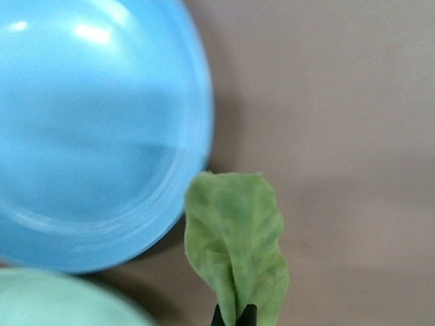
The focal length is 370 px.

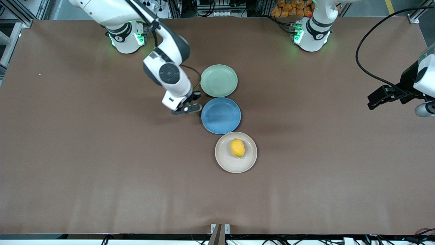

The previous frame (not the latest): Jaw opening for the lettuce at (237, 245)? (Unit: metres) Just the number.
0.039
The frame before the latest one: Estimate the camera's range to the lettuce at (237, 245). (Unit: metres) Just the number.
0.141
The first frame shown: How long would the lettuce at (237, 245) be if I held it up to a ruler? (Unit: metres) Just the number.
0.058
